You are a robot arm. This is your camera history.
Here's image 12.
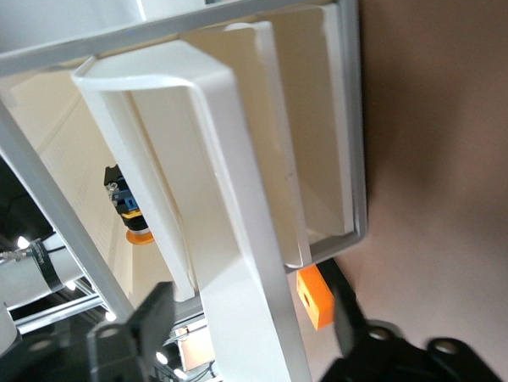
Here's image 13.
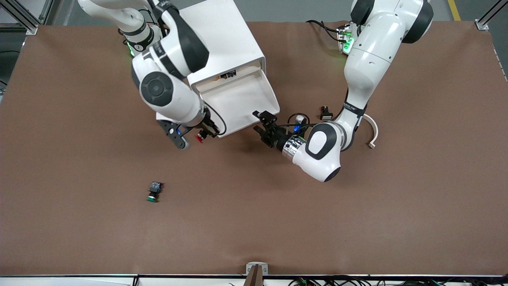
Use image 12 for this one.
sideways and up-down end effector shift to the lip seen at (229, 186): left 0.7cm; up 6.4cm
